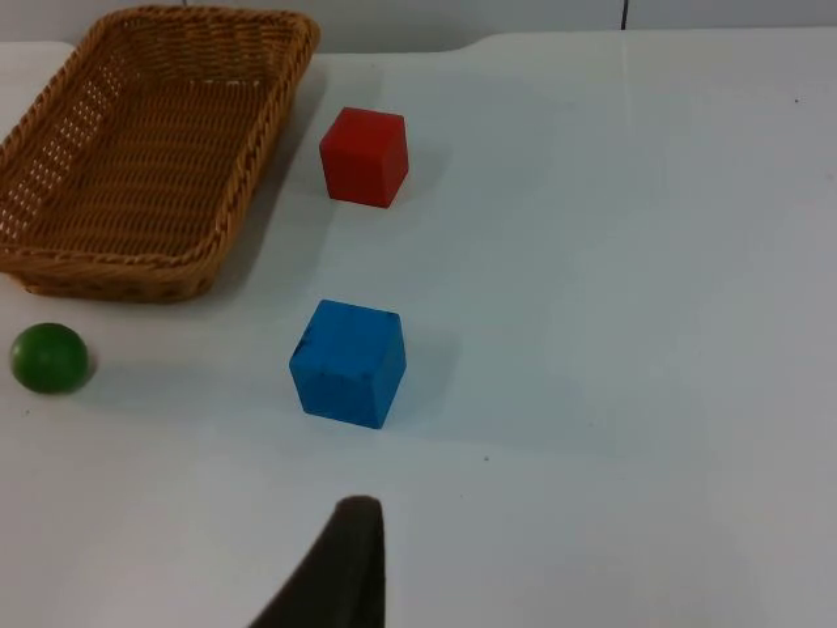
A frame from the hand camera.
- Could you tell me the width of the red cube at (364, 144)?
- About 6.6 cm
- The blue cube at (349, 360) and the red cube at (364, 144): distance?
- About 19.3 cm
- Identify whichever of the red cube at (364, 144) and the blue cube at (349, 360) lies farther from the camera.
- The red cube
